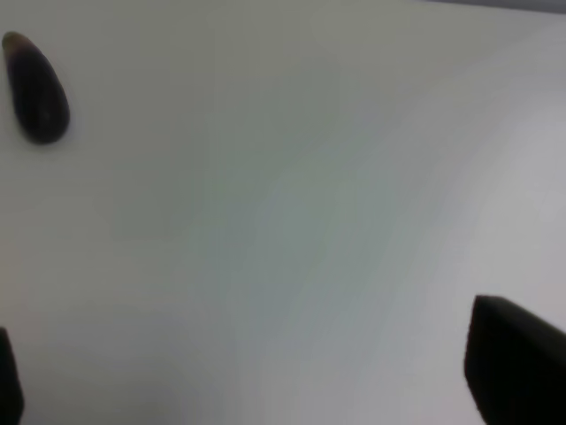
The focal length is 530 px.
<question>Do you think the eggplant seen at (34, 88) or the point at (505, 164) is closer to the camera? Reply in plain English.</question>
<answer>The eggplant seen at (34, 88) is nearer the lens.</answer>
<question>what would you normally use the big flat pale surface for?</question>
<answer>putting things on</answer>
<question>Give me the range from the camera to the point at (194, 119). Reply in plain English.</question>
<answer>That's 271mm.</answer>
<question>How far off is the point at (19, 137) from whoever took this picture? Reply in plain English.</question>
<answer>Its depth is about 251mm.</answer>
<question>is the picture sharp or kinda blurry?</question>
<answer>it's a bit soft and blurry, without much fine detail.</answer>
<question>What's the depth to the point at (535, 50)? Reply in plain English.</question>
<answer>Roughly 316mm from the viewpoint.</answer>
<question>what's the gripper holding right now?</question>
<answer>nothing, it looks empty</answer>
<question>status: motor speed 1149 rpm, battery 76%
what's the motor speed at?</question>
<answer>1149 rpm</answer>
